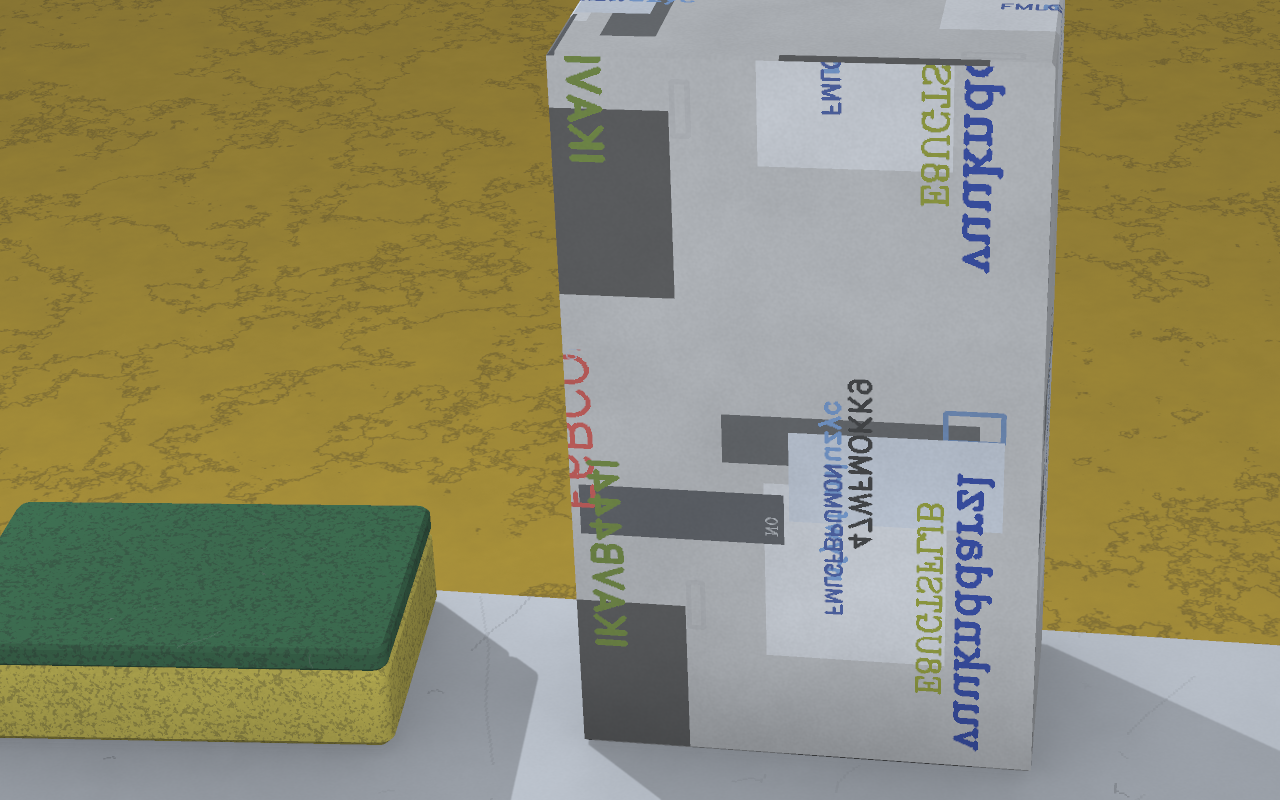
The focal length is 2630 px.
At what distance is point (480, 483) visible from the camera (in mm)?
2260

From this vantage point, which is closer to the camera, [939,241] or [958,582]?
[939,241]

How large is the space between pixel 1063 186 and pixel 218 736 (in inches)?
89.41

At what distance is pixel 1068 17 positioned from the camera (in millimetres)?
3296

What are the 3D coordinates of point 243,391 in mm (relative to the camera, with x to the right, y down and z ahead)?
(-367, -8, 2437)

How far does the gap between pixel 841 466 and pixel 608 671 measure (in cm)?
7.9

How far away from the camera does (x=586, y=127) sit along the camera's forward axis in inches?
21.63

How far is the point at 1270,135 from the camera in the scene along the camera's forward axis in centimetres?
291.3

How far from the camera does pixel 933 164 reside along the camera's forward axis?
539 mm

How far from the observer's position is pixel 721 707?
1.998 ft

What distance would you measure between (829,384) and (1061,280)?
6.760 feet

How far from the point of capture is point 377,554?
0.648m

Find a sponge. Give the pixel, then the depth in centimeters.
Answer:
[212, 621], 62.2 centimeters

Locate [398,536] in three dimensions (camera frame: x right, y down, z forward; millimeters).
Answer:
(-60, 34, 656)

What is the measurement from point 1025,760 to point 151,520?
22.8cm

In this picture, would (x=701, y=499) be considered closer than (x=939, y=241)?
No

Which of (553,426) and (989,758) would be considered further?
(553,426)

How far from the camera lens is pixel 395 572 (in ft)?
2.099
